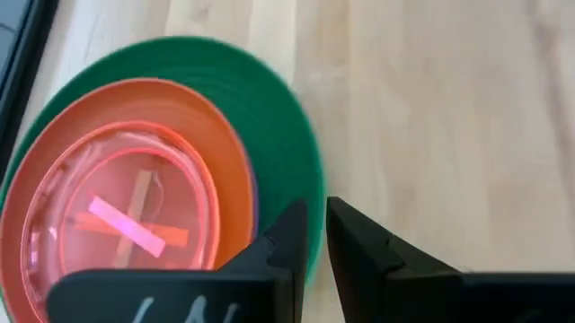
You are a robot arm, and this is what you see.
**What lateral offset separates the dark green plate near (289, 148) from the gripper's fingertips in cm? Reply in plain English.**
Roughly 1.1 centimeters to the left for the dark green plate near (289, 148).

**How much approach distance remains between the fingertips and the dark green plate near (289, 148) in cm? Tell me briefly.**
9.2 centimeters.

